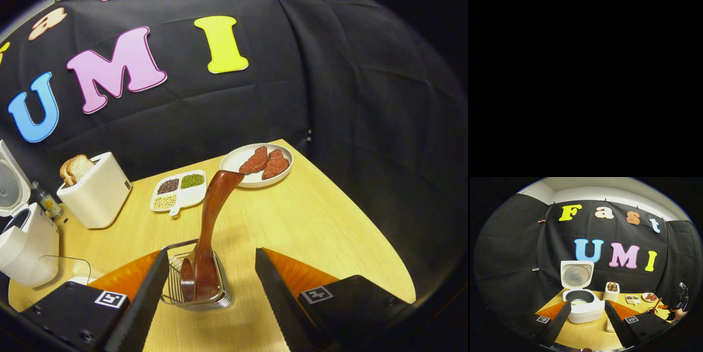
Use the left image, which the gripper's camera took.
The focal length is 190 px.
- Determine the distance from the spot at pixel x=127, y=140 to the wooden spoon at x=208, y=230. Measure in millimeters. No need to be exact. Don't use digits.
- Five hundred ninety-seven millimetres
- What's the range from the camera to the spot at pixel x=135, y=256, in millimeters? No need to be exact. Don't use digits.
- Three hundred seven millimetres
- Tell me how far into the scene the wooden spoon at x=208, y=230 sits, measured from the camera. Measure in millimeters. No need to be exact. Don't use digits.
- One hundred eighty-seven millimetres
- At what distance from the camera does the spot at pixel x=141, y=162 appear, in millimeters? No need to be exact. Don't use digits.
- Six hundred sixty millimetres
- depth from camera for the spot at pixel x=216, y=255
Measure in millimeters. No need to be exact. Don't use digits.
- Two hundred four millimetres
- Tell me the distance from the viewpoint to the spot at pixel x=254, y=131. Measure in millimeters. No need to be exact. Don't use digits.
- Seven hundred twenty-two millimetres
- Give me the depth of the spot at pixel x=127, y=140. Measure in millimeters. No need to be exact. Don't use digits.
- Five hundred ninety-nine millimetres
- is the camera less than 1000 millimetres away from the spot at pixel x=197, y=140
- Yes
